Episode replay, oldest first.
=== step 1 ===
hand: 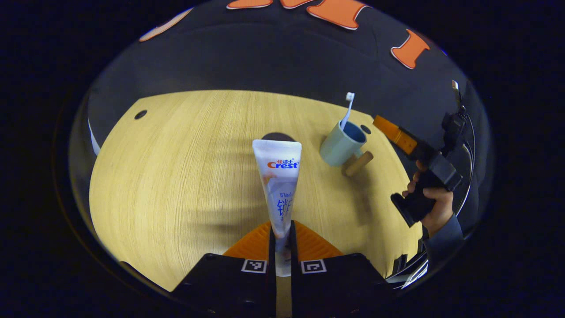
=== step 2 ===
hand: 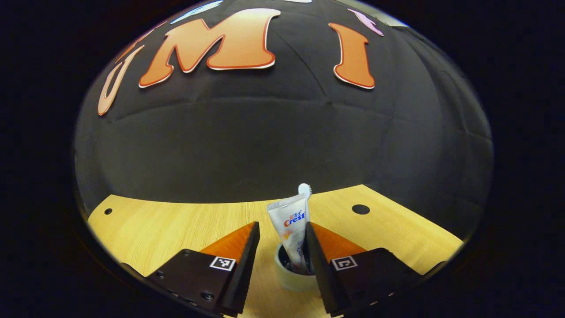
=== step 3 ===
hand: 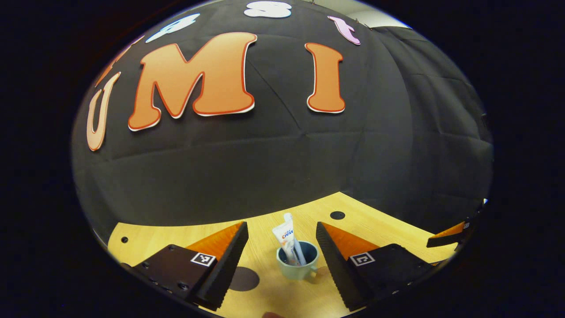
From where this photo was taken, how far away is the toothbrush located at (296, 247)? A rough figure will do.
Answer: Roughly 23 cm
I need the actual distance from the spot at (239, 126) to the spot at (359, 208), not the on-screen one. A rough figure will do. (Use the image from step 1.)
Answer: Roughly 37 cm
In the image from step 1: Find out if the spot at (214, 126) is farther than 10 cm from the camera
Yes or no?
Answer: Yes
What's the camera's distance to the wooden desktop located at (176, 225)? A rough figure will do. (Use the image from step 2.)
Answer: Roughly 26 cm
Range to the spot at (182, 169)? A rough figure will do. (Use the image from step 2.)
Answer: Roughly 31 cm
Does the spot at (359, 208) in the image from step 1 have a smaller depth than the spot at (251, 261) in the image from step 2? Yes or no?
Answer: No
